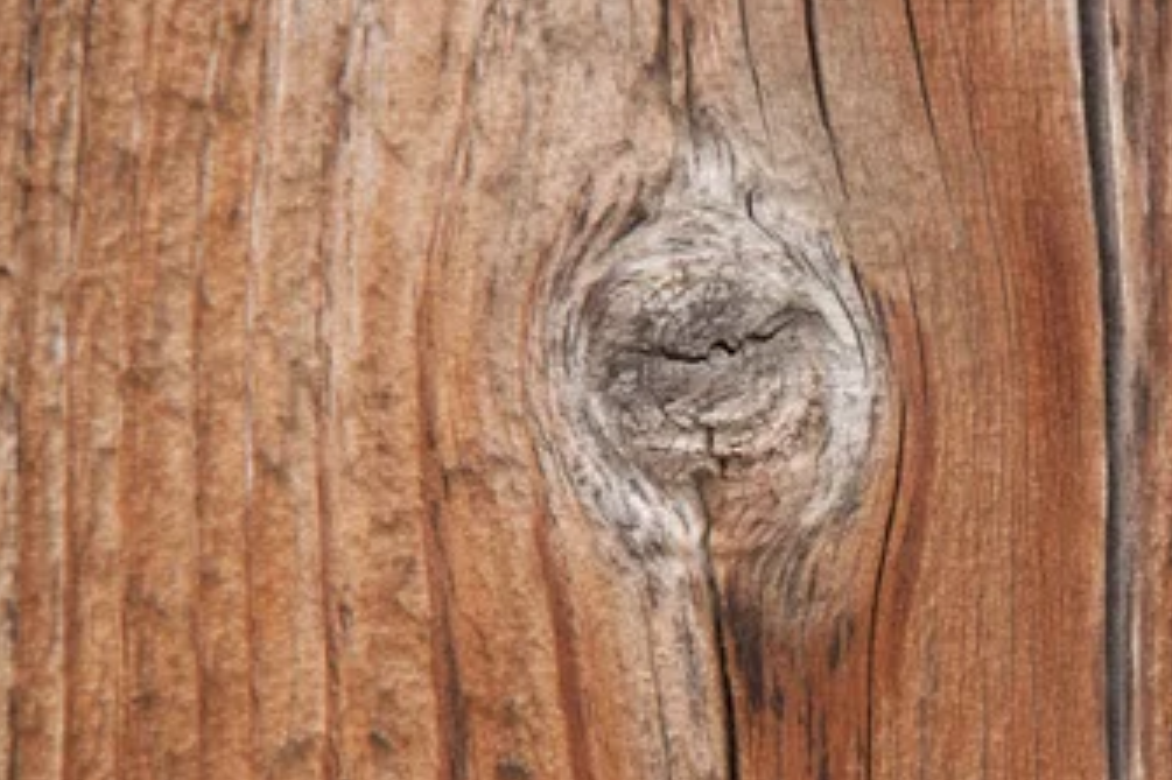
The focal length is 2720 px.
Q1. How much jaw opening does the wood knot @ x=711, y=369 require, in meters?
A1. approx. 0.031 m

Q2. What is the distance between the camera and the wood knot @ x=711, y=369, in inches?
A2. approx. 9.9 in

